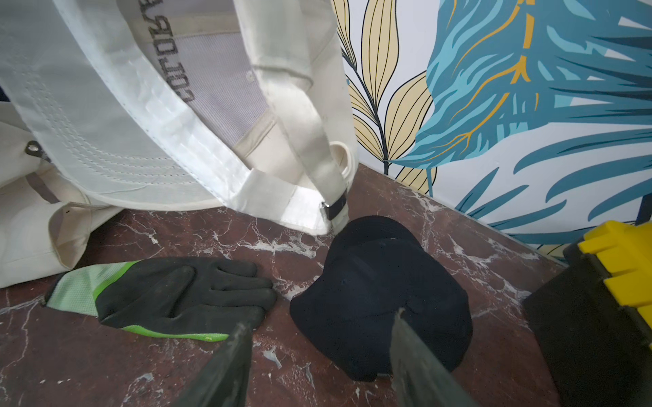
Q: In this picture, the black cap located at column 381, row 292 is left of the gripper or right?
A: right
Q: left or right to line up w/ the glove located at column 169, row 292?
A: left
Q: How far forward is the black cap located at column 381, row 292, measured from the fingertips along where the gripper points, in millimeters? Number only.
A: 90
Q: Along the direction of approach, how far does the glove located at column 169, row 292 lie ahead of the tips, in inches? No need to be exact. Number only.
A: 5
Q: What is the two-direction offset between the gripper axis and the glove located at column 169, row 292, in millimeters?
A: left: 183, then down: 127
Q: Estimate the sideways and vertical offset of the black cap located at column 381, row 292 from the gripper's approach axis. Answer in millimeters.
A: right: 54, then down: 76
